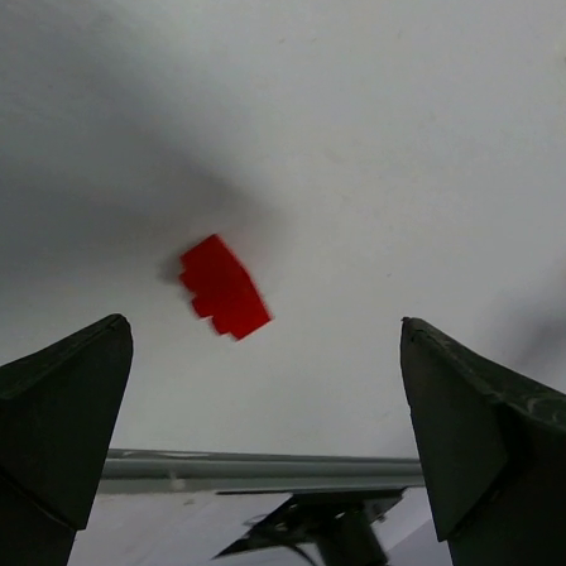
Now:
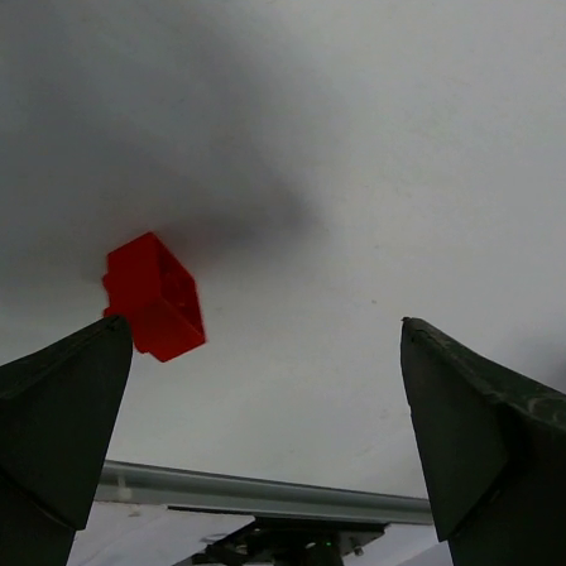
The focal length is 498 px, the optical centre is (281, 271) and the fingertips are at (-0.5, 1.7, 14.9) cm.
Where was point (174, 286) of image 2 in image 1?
[238, 277]
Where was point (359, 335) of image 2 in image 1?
[378, 307]
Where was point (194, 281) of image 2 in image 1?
[248, 273]
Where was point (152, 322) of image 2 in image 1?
[226, 308]
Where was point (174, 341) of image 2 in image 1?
[245, 322]
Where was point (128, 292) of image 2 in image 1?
[203, 285]
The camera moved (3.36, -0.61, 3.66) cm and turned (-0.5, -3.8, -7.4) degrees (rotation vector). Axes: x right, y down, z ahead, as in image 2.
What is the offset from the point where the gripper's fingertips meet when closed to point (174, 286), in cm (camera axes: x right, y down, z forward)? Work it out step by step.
Same point in image 1: (238, 277)
Lens distortion: small
With the camera's turn undone = (238, 277) rotated by (0.5, 3.8, 7.4) degrees = (271, 269)
Disparity in x = 271 - 174 = 97 px
Pixels from centre = 271 - 281 = -10 px
Depth = (focal length × move right - pixels from centre × move ahead) / disparity = (498 × 3.36 - (-10) × 3.66) / 97 = (1673.28 - (-36.6)) / 97 = 1709.88 / 97 = 17.6 cm
Right of the camera = (x - centre x) × depth / focal length = (174 - 281) × 17.6 / 498 = -3.8 cm
Down from the camera = (y - centre y) × depth / focal length = (286 - 271) × 17.6 / 498 = 0.5 cm
From the fingertips = (right, down, depth) - fingertips = (-3.8, 0.5, 17.6) - (-0.5, 1.7, 14.9) = (-3.3, -1.2, 2.7) cm
Between the fingers? no
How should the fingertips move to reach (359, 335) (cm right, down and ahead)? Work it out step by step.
Same point in image 1: (378, 307)
Lens distortion: small
With the camera's turn undone = (378, 307) rotated by (0.5, 3.8, 7.4) degrees = (407, 318)
Disparity in x = 407 - 359 = 48 px
Pixels from centre = 407 - 281 = 126 px
Depth = (focal length × move right - pixels from centre × move ahead) / disparity = (498 × 3.36 - 126 × 3.66) / 48 = (1673.28 - 461.16) / 48 = 1212.12 / 48 = 25.3 cm
Right of the camera = (x - centre x) × depth / focal length = (359 - 281) × 25.3 / 498 = 4.0 cm
Down from the camera = (y - centre y) × depth / focal length = (335 - 271) × 25.3 / 498 = 3.3 cm
From the fingertips = (right, down, depth) - fingertips = (4.0, 3.3, 25.3) - (-0.5, 1.7, 14.9) = (4.5, 1.6, 10.4) cm
Between the fingers? no
